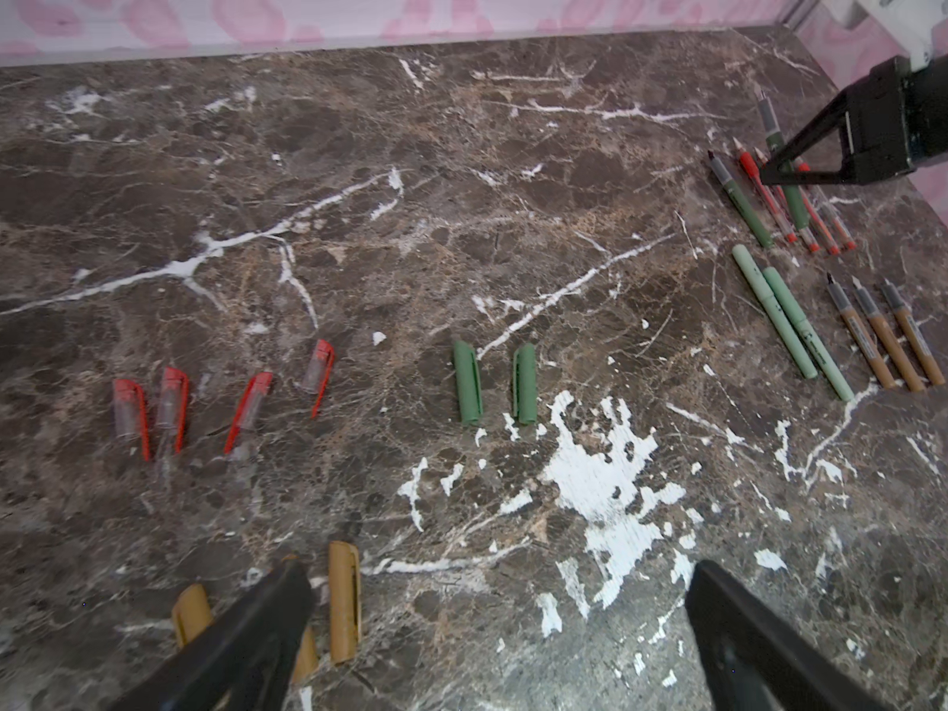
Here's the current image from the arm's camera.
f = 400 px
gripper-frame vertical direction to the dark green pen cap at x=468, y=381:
down
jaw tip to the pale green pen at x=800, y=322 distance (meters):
0.428
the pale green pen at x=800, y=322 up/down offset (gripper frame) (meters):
0.060 down
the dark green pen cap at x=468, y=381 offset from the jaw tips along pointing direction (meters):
0.192
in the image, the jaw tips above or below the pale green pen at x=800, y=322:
below
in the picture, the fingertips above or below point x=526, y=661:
above
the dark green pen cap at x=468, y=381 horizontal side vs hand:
left
